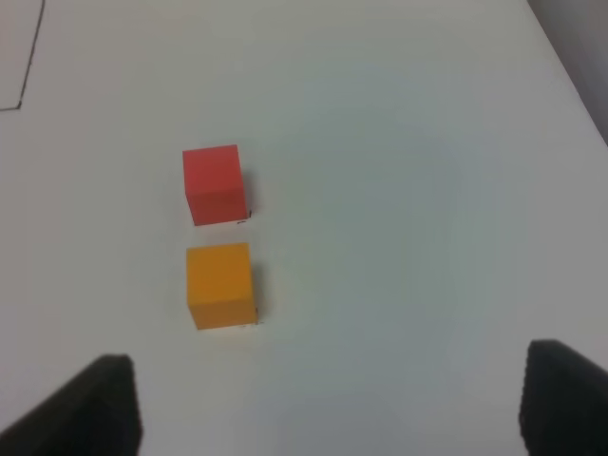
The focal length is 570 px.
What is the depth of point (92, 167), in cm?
46.1
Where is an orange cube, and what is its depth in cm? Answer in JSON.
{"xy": [220, 284], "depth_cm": 35.4}
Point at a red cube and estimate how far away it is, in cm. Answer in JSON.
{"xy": [212, 170], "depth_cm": 40.3}
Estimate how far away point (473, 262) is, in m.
0.40
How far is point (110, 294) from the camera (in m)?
0.40
